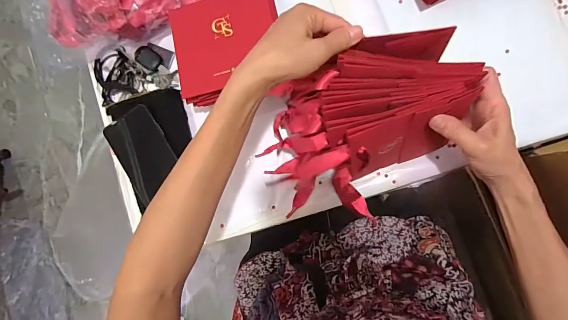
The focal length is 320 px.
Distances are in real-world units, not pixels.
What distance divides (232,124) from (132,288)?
0.167 meters

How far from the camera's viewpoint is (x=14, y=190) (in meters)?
1.346

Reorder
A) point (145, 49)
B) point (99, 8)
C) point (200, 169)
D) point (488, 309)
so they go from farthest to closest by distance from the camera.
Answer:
point (488, 309)
point (145, 49)
point (99, 8)
point (200, 169)

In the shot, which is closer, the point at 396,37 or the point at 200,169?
the point at 200,169

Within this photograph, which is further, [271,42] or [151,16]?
[151,16]

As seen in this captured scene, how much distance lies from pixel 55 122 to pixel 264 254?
1.252 metres

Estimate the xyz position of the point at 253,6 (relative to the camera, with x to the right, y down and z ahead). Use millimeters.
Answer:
(-42, -209, 440)

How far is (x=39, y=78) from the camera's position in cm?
130.4

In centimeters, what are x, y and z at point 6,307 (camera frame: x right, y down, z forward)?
(-119.3, 63.4, 136.9)

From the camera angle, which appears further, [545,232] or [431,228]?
[431,228]

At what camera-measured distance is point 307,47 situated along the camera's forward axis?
0.996 feet

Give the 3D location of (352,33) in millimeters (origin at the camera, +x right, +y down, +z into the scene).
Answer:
(69, -126, 324)

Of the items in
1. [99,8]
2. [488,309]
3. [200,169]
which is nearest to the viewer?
[200,169]

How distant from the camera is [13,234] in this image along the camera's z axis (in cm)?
134.6

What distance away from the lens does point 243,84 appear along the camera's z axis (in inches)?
11.39

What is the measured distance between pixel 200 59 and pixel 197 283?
3.616 feet

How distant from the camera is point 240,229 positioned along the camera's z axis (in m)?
0.476

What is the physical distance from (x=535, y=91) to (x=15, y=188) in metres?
1.770

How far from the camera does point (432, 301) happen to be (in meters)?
0.434

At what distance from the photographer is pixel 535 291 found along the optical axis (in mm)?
354

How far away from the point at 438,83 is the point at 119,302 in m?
0.354

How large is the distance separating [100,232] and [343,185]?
457 millimetres

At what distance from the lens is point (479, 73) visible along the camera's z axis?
31.7 centimetres
